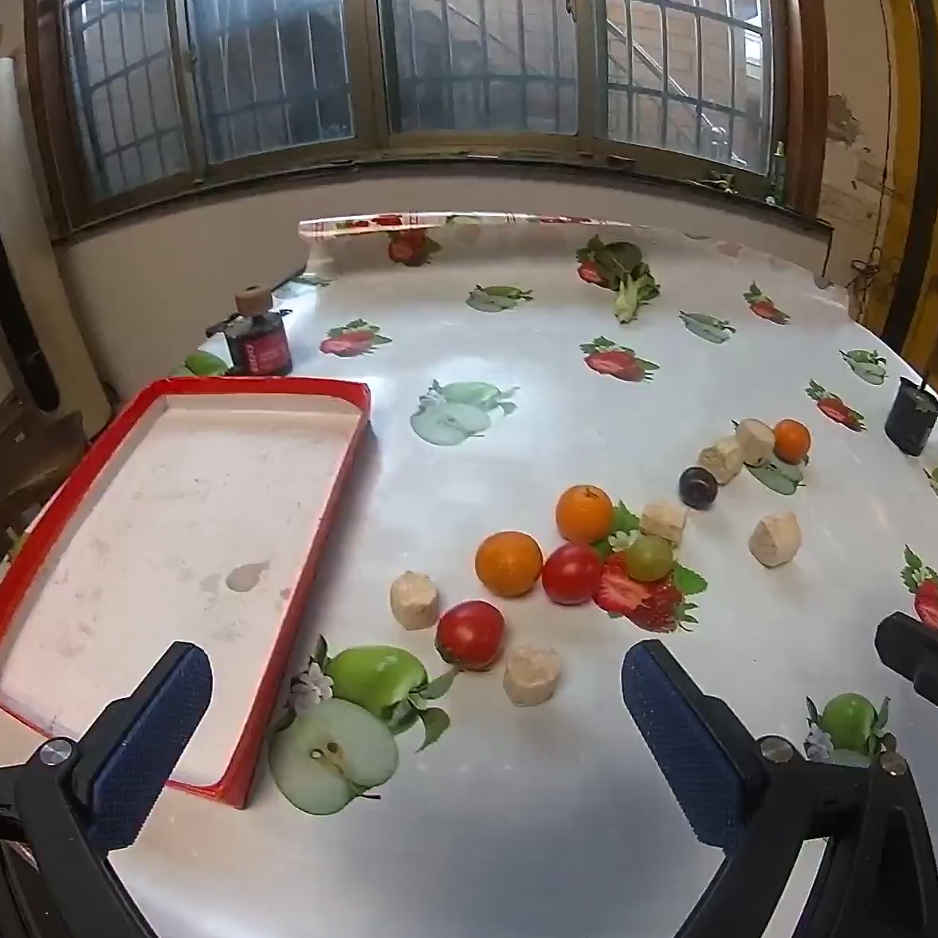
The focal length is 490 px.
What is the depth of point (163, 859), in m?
0.152
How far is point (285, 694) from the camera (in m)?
0.227
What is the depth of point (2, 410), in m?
1.328
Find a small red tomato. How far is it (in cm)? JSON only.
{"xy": [574, 569], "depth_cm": 25.1}
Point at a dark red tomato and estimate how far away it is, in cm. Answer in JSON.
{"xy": [469, 633], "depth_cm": 22.5}
